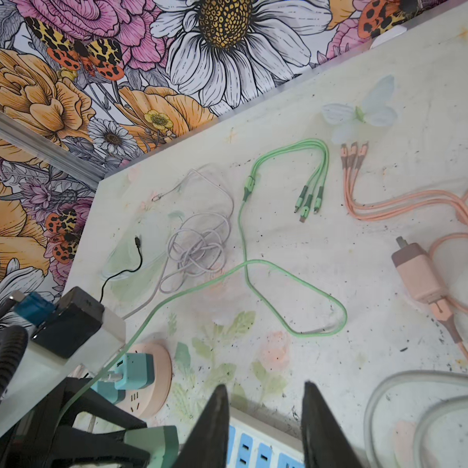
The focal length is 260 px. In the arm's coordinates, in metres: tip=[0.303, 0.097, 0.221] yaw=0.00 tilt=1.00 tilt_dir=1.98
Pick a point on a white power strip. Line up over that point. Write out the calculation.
White power strip: at (260, 447)
Going straight down, the gripper lands at: (378, 379)
Offset right in the picture ≈ -0.121 m
Offset up in the picture ≈ -0.063 m
Picture right, in the arm's axes = (cos(yaw), sin(yaw)) = (cos(0.00), sin(0.00)) = (1.000, 0.000)
Picture up, in the arm's axes = (-sin(yaw), cos(yaw)) = (0.000, 1.000)
Move = offset right × picture right + offset up × picture up = -0.121 × (1.000, 0.000) + (-0.063) × (0.000, 1.000) = (-0.121, -0.063) m
Goal = tip + move = (0.303, 0.097) + (-0.121, -0.063) = (0.182, 0.034) m
Distance to move = √((-0.121)² + (-0.063)²) = 0.136 m
Already lined up (within 0.02 m)? 0.136 ≥ 0.02, so no
